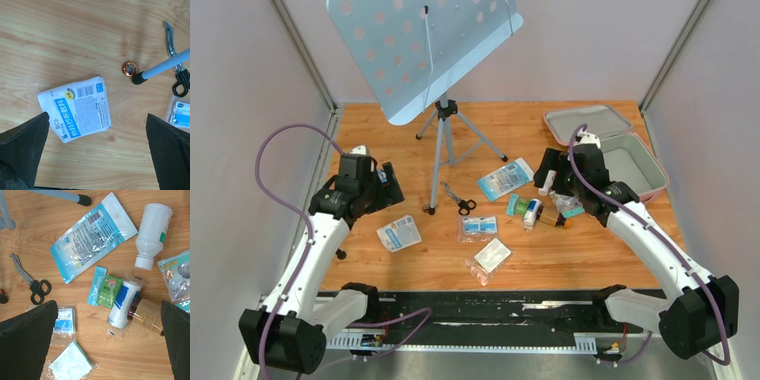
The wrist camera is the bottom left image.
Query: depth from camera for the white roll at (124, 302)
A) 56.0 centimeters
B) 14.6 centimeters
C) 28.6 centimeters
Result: C) 28.6 centimeters
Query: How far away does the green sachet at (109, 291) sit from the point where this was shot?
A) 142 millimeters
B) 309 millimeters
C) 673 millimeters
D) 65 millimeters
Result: B) 309 millimeters
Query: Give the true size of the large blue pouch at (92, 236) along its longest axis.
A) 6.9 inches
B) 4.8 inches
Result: A) 6.9 inches
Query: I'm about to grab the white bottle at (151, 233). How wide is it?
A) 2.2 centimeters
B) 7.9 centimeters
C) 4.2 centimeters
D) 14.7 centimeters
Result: C) 4.2 centimeters
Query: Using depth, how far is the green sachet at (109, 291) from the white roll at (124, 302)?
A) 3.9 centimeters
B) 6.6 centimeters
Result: A) 3.9 centimeters
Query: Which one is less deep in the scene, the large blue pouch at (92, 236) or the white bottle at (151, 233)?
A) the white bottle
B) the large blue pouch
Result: A) the white bottle
